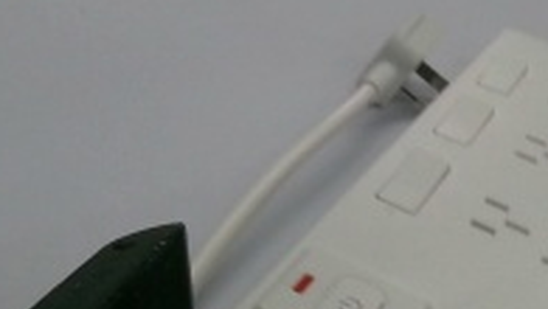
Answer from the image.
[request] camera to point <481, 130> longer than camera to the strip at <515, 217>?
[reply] Yes.
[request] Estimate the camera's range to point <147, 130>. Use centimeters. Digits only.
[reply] 25.0
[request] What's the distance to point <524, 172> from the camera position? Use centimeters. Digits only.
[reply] 19.9
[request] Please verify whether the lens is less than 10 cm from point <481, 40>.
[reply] No.
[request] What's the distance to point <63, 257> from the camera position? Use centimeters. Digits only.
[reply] 19.7
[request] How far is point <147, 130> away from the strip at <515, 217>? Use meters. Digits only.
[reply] 0.144
